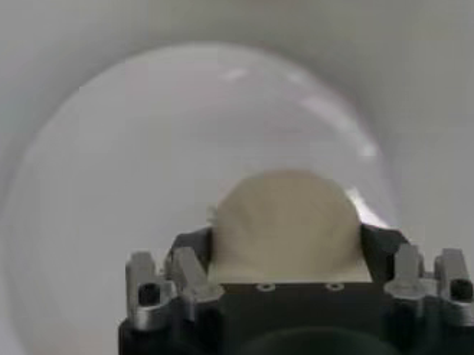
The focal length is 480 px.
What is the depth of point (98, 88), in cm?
35.0
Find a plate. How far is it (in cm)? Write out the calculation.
Location: (92, 188)
Edges: (7, 289), (336, 95)
Size in the image = √((336 - 7)² + (289 - 95)²) = 382 px
Real size ≈ 29.0 cm
Depth = focal length × real size / size in the image = 480 × 29.0 / 382 = 36.4 cm
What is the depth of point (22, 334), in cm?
34.3
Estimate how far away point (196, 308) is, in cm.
15.0
